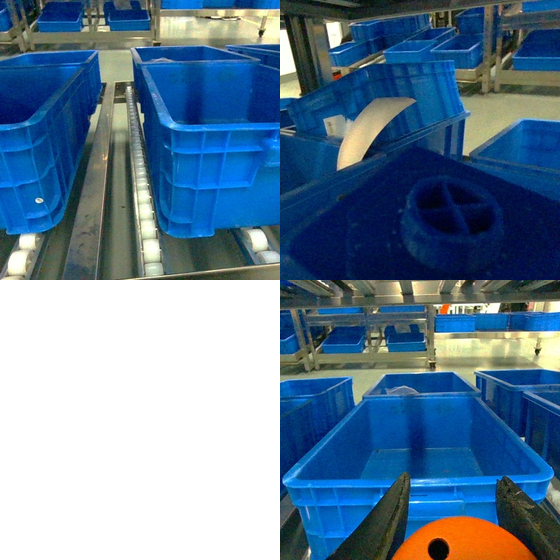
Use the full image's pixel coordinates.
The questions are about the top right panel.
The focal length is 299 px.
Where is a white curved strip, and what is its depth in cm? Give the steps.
Pixel: (366, 129)
Opposite edges: (337, 162), (396, 97)
Size in the image = √((396 − 337)² + (162 − 97)²) = 88 px
Real size ≈ 17.3 cm
Distance from the camera = focal length × real size ÷ size in the image = 299 × 17.3 ÷ 88 = 58.8 cm
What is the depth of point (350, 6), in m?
0.921
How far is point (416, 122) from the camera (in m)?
0.712
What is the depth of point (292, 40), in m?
0.920
